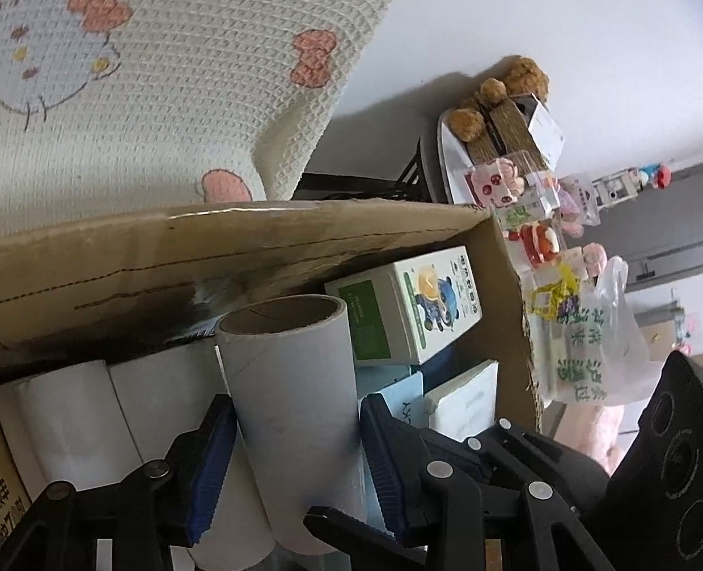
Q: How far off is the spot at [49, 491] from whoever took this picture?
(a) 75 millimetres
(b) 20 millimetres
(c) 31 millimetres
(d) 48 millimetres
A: d
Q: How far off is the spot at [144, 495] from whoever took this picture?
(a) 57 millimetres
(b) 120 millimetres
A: a
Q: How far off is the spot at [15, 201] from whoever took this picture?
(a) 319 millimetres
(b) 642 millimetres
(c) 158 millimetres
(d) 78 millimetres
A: c
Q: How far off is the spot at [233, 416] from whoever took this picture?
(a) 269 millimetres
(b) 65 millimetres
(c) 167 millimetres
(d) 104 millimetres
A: d
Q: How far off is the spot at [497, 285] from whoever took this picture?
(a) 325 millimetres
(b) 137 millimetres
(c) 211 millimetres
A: c
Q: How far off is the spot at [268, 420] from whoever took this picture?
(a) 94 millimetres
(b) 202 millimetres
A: a
